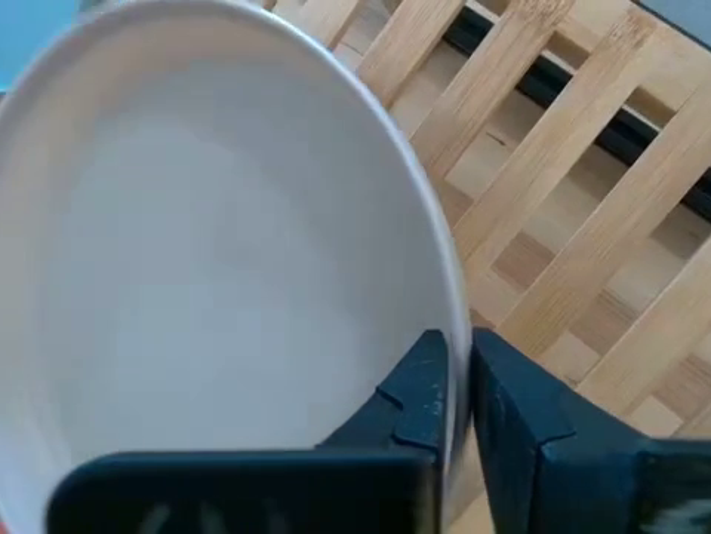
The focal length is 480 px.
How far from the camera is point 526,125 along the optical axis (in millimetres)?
288

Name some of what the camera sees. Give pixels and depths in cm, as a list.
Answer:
- shelf (640, 178): 11.7 cm

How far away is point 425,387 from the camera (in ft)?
0.243

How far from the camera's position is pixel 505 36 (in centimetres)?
13.0

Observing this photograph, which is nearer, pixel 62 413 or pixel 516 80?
pixel 516 80

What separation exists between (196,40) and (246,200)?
0.151 feet

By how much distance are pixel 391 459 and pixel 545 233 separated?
0.279m

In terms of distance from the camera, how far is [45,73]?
0.160m

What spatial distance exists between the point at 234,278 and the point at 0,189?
9.2 cm

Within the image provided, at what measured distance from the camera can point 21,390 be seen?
18.5 centimetres

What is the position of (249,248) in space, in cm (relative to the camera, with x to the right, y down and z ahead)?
(-3.1, -0.6, 15.0)

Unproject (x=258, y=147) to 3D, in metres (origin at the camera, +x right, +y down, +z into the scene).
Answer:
(-0.027, -0.034, 0.141)

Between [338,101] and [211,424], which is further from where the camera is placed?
[211,424]

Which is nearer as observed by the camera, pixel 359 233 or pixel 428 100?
pixel 359 233

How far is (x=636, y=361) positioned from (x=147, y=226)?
156 millimetres

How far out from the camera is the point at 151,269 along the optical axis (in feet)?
0.558

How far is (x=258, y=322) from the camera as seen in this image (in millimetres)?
151

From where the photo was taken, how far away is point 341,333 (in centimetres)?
13.3
